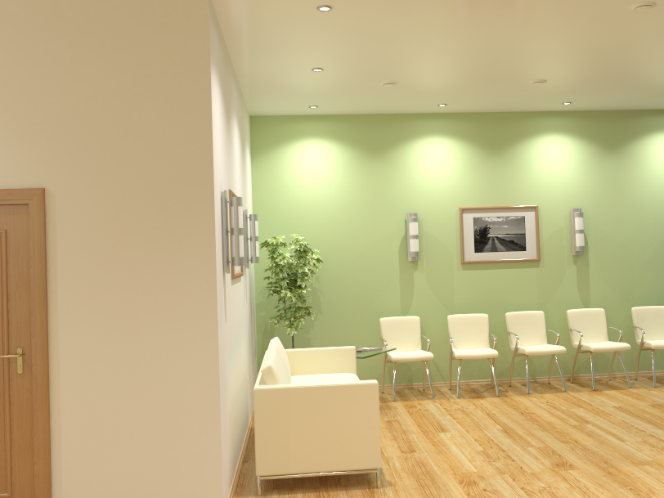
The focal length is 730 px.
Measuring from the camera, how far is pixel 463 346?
28.1ft

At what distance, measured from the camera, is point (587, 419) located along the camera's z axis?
684 cm

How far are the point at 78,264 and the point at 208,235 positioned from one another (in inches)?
32.1

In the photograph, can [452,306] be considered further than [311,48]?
Yes

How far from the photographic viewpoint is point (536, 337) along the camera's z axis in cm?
866

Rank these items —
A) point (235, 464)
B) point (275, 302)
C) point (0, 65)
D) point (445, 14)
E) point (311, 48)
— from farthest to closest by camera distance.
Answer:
1. point (275, 302)
2. point (311, 48)
3. point (235, 464)
4. point (445, 14)
5. point (0, 65)

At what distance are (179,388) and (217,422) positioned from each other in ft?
1.06

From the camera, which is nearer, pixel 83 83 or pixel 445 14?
pixel 83 83

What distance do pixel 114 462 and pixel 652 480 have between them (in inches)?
142

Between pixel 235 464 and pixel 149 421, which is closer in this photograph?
pixel 149 421

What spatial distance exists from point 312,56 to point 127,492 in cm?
370

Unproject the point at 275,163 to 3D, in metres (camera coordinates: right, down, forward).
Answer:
(-0.67, -1.03, 8.75)

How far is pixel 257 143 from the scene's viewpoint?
344 inches

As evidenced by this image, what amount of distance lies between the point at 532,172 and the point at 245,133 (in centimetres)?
359

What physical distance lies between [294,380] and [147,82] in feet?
10.3

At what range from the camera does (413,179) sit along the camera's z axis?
8.83 m

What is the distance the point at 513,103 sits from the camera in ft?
27.5

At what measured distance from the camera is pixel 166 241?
182 inches

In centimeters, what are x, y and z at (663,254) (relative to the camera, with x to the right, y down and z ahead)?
(419, 7, 898)

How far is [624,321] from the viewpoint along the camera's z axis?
894cm

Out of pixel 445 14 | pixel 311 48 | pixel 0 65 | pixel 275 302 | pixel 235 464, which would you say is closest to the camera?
pixel 0 65

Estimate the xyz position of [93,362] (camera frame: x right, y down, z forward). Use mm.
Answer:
(-1477, 704, 4592)

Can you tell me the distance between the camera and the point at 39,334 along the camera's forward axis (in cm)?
456
